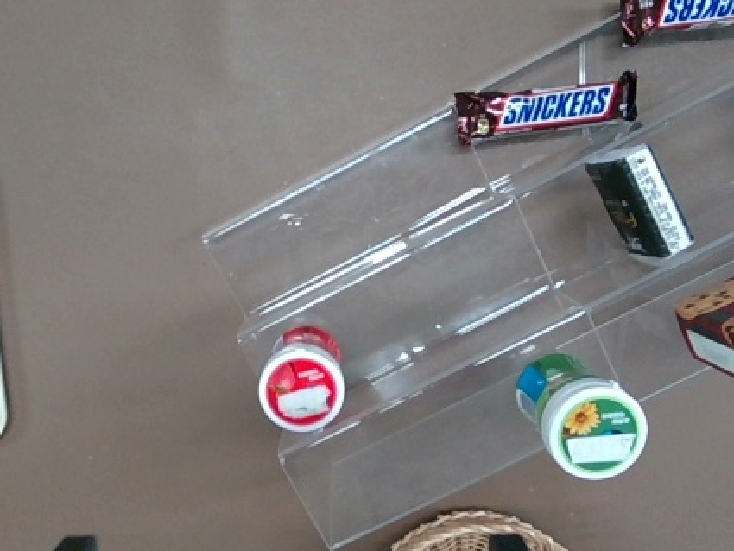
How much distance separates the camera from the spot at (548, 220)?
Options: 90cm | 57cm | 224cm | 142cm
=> 57cm
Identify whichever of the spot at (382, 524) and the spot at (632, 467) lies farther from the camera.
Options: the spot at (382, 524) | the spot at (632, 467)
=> the spot at (632, 467)
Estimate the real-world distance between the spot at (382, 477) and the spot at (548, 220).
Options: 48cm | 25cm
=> 25cm
